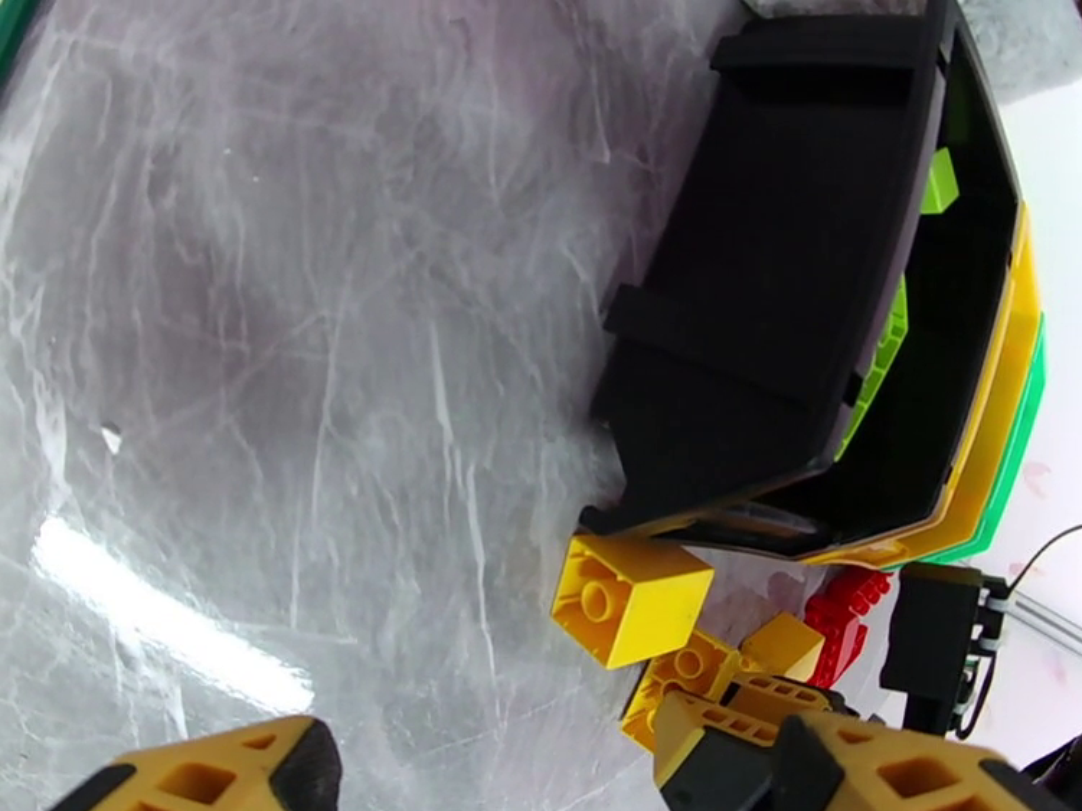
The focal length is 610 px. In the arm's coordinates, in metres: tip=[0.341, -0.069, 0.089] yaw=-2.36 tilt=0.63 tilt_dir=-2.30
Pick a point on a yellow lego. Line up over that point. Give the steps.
Yellow lego: at (630, 594)
Going straight down, the gripper lands at: (378, 527)
Gap right in the image: about 0.064 m
Gap up in the image: about -0.032 m
Image right, in the arm's axes = (cos(yaw), sin(yaw)) = (cos(-2.36), sin(-2.36)) = (-0.710, -0.704)
Image up, in the arm's axes = (-sin(yaw), cos(yaw)) = (0.704, -0.710)
Move = gap right * image right + gap up * image up = 0.064 * (-0.710, -0.704) + (-0.032) * (0.704, -0.710) = (-0.068, -0.022) m
New position = tip + move = (0.341, -0.069) + (-0.068, -0.022) = (0.273, -0.091) m
Length of the move = sqrt((-0.068)^2 + (-0.022)^2) = 0.071 m
Already lined up (within 0.02 m)? 0.071 >= 0.02, so no
